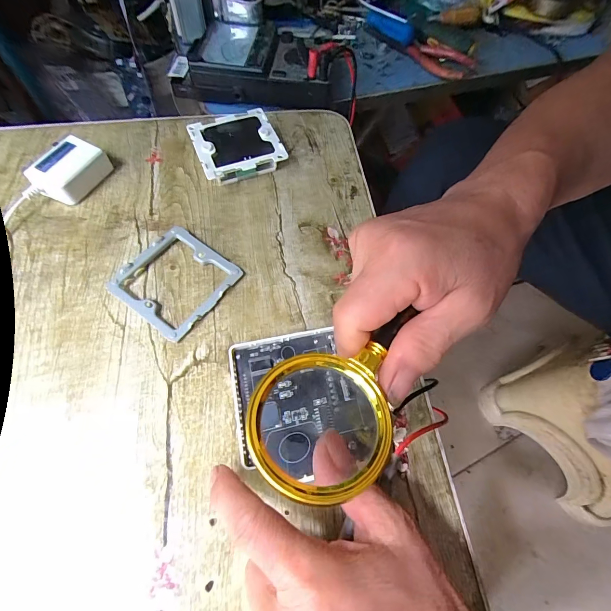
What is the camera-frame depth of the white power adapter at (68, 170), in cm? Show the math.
Edge pixels: (42, 194), (98, 147)
Actual size parallel to the image plane ≈ 7.2 cm
Size in pixels = √((98 - 42)² + (194 - 147)²) = 73 px
Focal length ≈ 330 px
Distance = focal length · actual size / size in pixels = 330 · 7.2 / 73 = 32.5 cm
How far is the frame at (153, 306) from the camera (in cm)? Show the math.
Edge pixels: (209, 246), (143, 319)
Actual size parallel to the image plane ≈ 8.5 cm
Size in pixels = √((209 - 143)² + (319 - 246)²) = 98 px
Distance = focal length · actual size / size in pixels = 330 · 8.5 / 98 = 28.6 cm
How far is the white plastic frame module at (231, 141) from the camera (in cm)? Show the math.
Edge pixels: (197, 156), (278, 135)
Actual size parallel to the image plane ≈ 8.8 cm
Size in pixels = √((278 - 197)² + (156 - 135)²) = 84 px
Distance = focal length · actual size / size in pixels = 330 · 8.8 / 84 = 34.6 cm
